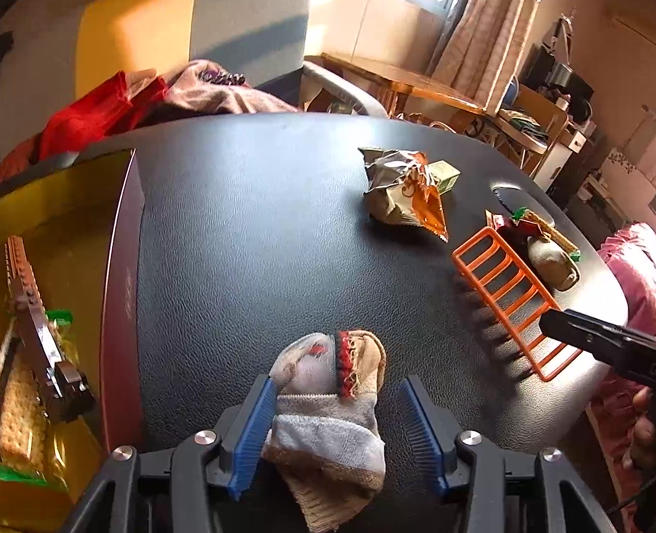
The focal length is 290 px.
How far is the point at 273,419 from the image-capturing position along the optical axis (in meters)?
0.109

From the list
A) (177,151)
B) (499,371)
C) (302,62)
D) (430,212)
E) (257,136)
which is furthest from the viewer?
(302,62)

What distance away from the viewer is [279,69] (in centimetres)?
78.6

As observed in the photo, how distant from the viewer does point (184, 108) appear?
457 mm

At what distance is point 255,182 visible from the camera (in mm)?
280

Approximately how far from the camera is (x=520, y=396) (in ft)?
0.569

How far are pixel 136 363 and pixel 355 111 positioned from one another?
70.5 cm

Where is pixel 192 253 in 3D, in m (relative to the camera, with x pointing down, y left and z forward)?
(-0.012, 0.103, 0.206)

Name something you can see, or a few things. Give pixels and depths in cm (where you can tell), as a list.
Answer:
- container (120, 256): 13.9 cm
- rolled sock (331, 399): 11.5 cm
- cracker pack (15, 418)
- rack (509, 299)
- black desk (248, 237): 22.7 cm

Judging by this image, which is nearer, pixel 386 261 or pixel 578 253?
pixel 386 261

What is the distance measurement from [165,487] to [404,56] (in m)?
1.677

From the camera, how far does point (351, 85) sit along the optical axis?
0.682 m

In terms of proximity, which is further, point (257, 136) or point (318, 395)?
point (257, 136)

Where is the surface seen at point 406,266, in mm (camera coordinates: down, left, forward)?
(-1, -66, 241)

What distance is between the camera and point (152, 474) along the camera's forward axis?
5.6 cm

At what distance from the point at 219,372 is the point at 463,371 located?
163 mm

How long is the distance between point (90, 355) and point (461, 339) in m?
0.262

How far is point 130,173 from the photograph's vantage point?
6.86 inches
